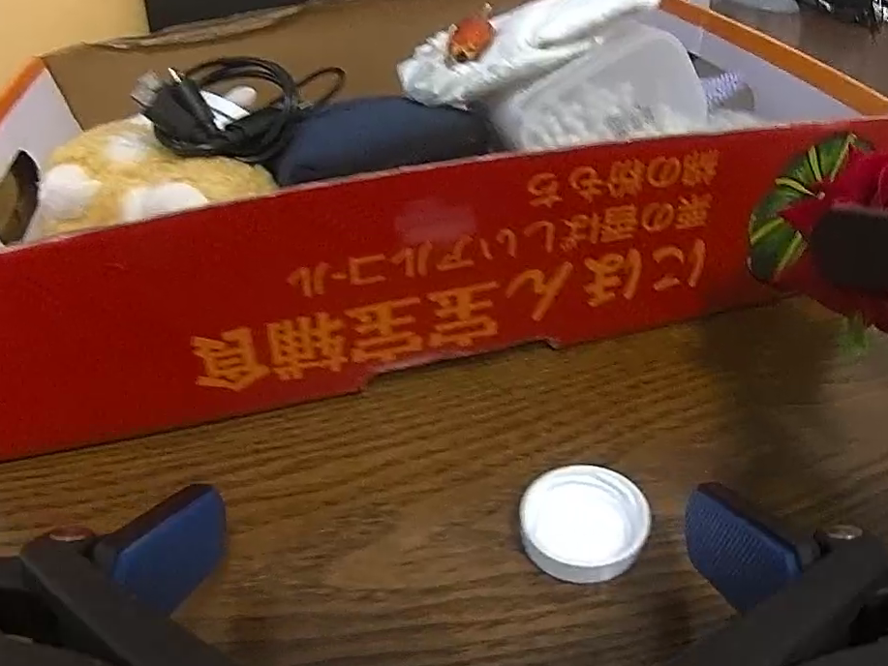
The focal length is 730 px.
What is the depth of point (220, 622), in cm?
15.1
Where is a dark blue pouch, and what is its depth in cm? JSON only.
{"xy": [383, 136], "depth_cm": 22.8}
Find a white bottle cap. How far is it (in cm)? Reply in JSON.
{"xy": [584, 523], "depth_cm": 16.2}
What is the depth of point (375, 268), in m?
0.18
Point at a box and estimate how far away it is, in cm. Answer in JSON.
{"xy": [306, 324], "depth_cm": 18.9}
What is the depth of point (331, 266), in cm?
18.0
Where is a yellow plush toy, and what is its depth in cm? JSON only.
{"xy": [141, 174], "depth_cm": 22.7}
